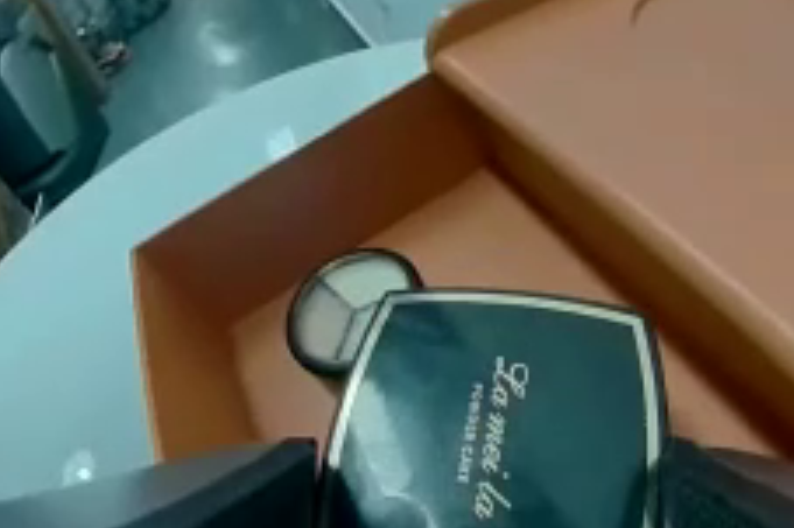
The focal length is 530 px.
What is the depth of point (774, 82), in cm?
13.6
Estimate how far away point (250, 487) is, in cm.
6.8
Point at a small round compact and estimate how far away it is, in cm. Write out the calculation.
Location: (334, 312)
Endpoints: (297, 361), (389, 251)
Size in the image = sqrt((389 - 297)^2 + (361 - 251)^2) = 143 px
Physical size ≈ 4.8 cm
Distance = focal length * physical size / size in the image = 530 * 4.8 / 143 = 17.8 cm
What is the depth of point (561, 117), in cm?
14.3
